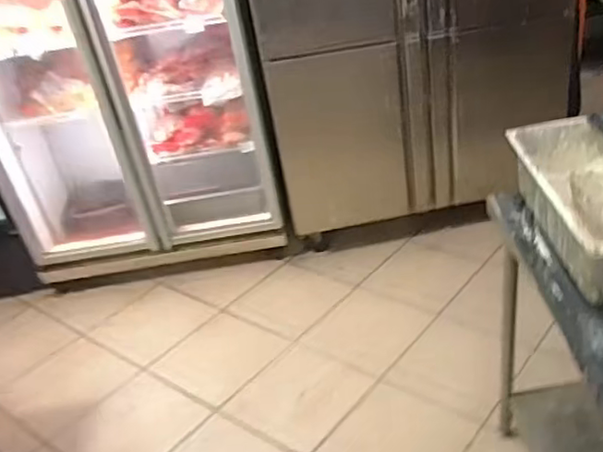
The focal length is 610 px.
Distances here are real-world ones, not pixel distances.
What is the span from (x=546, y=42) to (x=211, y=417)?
72.50 inches

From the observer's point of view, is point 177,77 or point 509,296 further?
point 177,77

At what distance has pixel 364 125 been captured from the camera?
2.496 metres

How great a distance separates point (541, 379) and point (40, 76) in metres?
2.238

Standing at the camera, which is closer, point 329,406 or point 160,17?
point 329,406

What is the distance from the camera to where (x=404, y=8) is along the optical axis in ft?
7.299

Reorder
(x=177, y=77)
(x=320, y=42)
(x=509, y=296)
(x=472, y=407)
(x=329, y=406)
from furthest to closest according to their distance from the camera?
(x=177, y=77), (x=320, y=42), (x=329, y=406), (x=472, y=407), (x=509, y=296)

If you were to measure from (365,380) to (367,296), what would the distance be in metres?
0.450

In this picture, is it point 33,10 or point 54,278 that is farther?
point 54,278

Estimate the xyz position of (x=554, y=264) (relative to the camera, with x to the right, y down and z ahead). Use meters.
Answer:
(0.486, 0.073, 1.116)

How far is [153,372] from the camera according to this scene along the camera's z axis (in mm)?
2407

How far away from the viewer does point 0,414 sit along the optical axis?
7.818 feet

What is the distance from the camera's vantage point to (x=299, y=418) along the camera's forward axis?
2113mm

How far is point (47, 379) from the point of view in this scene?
2.473 metres

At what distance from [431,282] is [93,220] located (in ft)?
4.766

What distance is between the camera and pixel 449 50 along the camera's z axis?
2332mm

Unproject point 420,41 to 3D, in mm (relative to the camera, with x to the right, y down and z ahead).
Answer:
(453, -682, 2300)

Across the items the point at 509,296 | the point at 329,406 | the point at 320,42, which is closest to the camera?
the point at 509,296

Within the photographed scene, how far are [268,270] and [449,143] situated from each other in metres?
1.013

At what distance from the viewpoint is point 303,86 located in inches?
95.73

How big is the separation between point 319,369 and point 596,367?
1.320 metres

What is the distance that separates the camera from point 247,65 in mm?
2405

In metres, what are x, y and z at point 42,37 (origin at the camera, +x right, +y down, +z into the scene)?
(-0.927, -0.678, 2.452)
